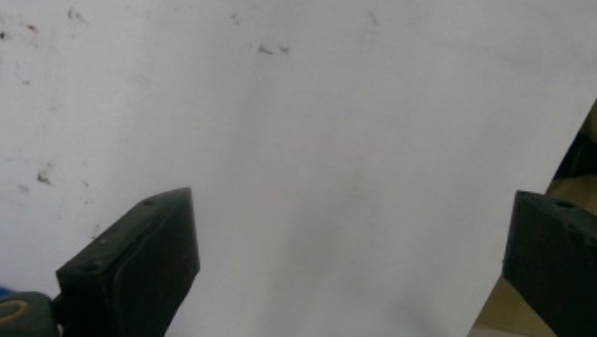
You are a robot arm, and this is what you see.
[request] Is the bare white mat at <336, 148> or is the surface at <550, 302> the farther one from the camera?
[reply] It's the bare white mat at <336, 148>.
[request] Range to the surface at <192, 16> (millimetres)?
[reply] 194 mm or so.
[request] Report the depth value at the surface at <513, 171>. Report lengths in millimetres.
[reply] Approximately 194 mm.
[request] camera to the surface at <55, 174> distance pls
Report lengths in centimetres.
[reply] The depth is 21.7 cm.
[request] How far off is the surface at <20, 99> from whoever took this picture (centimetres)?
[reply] 21.1 cm.
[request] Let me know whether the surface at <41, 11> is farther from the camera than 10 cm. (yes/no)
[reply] Yes
